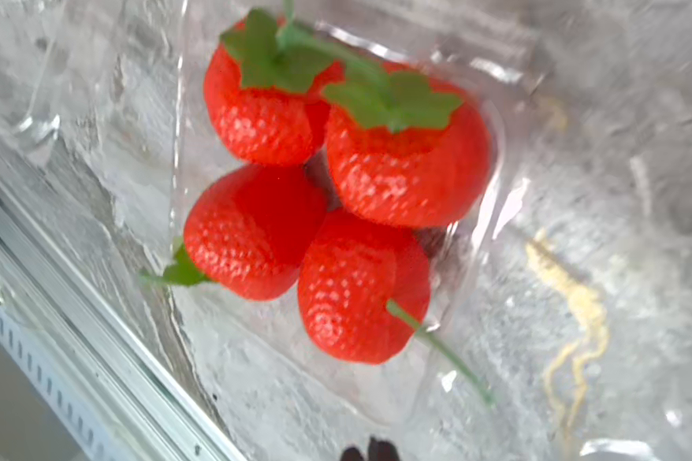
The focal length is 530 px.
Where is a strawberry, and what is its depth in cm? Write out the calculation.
Position in the image: (363, 262)
Edges: (299, 273), (427, 310)
Size in the image = sqrt((427 - 299)**2 + (310 - 273)**2) = 133 px
True size ~ 3.6 cm
Distance = focal length * true size / size in the image = 530 * 3.6 / 133 = 14.3 cm
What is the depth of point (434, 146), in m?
0.116
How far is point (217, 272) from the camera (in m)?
0.158
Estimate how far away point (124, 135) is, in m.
0.228
